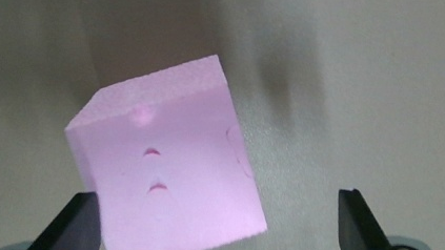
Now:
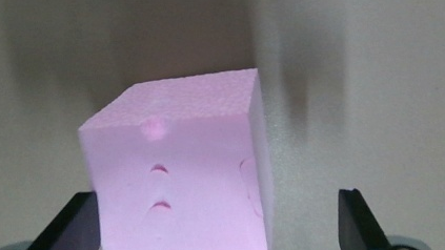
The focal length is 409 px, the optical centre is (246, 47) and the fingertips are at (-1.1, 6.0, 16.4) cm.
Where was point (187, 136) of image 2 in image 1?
[174, 116]
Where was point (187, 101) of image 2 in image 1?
[164, 88]
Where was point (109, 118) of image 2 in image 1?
[93, 114]
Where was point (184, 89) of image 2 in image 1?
[155, 82]
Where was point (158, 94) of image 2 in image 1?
[130, 90]
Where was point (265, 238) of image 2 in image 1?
[258, 196]
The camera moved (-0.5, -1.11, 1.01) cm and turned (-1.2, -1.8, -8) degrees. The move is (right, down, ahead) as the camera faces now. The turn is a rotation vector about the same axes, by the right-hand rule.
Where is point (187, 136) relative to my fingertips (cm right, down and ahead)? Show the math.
Same point in image 1: (174, 116)
Lens distortion: small
With the camera's turn undone = (174, 116) rotated by (1.2, 1.8, 8) degrees = (179, 97)
Disparity in y = 97 − 136 = -39 px
Pixels from centre = 97 − 47 = 50 px
Depth = (focal length × move down − pixels from centre × move ahead) / disparity = (409 × (-1.11) − 50 × 1.01) / (-39) = (-453.99 − 50.5) / (-39) = -504.49 / (-39) = 12.9 cm
Right of the camera = (x − centre x) × depth / focal length = (187 − 246) × 12.9 / 409 = -1.9 cm
Down from the camera = (y − centre y) × depth / focal length = (136 − 47) × 12.9 / 409 = 2.8 cm
From the fingertips = (right, down, depth) − fingertips = (-1.9, 2.8, 12.9) − (-1.1, 6.0, 16.4) = (-0.8, -3.2, -3.5) cm
Between the fingers? no
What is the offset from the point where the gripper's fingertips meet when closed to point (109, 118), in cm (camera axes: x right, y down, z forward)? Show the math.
Same point in image 1: (93, 114)
Lens distortion: small
With the camera's turn undone = (93, 114) rotated by (1.2, 1.8, 8) degrees = (101, 84)
Disparity in y = 84 − 118 = -34 px
Pixels from centre = 84 − 47 = 37 px
Depth = (focal length × move down − pixels from centre × move ahead) / disparity = (409 × (-1.11) − 37 × 1.01) / (-34) = (-453.99 − 37.37) / (-34) = -491.36 / (-34) = 14.5 cm
Right of the camera = (x − centre x) × depth / focal length = (109 − 246) × 14.5 / 409 = -4.9 cm
Down from the camera = (y − centre y) × depth / focal length = (118 − 47) × 14.5 / 409 = 2.5 cm
From the fingertips = (right, down, depth) − fingertips = (-4.9, 2.5, 14.5) − (-1.1, 6.0, 16.4) = (-3.8, -3.5, -1.9) cm
Between the fingers? no
